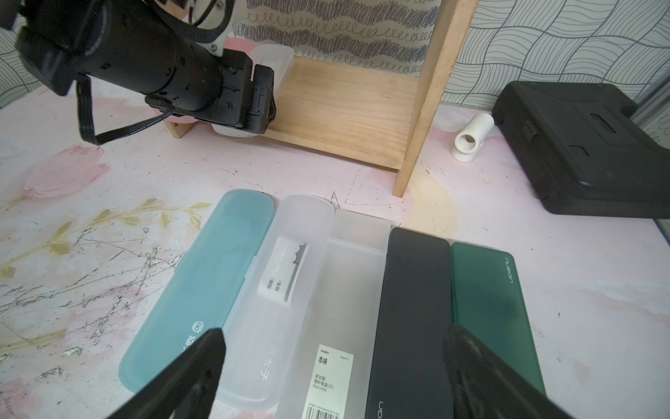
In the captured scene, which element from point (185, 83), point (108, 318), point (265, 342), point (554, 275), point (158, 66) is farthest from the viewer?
point (554, 275)

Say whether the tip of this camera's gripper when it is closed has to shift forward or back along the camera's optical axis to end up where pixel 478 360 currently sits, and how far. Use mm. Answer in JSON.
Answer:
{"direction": "back", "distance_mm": 23}

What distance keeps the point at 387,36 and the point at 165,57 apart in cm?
41.5

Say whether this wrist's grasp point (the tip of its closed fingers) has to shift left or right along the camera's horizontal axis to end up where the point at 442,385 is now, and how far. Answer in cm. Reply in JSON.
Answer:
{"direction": "right", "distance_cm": 9.4}

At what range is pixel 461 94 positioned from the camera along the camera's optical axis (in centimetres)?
49.6

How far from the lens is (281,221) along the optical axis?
0.986 feet

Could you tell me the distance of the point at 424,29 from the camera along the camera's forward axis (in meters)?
0.430

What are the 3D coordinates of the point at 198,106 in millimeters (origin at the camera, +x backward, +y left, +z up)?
(-220, 125, 86)

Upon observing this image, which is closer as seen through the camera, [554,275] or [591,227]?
[554,275]

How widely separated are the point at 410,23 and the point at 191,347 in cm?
53.3

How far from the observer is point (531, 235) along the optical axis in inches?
12.34

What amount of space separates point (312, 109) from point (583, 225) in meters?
0.410

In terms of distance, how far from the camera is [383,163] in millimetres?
307

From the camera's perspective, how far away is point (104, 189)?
0.345 meters

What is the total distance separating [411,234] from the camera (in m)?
0.280

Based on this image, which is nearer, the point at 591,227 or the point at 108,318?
the point at 108,318

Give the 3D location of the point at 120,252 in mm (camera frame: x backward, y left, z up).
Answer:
(-291, 262, -55)

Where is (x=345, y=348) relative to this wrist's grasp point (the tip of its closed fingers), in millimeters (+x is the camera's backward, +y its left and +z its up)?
(-121, -13, -73)

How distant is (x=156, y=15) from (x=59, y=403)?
31.7 centimetres

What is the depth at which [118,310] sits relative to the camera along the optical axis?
0.838ft

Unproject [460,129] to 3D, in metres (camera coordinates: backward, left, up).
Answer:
(-0.436, -0.239, 0.131)

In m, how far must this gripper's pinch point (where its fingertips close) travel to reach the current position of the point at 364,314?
0.153

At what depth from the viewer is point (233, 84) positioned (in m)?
0.230

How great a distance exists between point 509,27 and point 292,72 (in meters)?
0.379

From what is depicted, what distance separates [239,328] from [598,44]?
0.669 meters

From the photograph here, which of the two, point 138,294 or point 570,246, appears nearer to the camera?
point 138,294

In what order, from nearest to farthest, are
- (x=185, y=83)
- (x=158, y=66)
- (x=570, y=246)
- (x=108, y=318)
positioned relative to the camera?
(x=158, y=66) → (x=185, y=83) → (x=108, y=318) → (x=570, y=246)
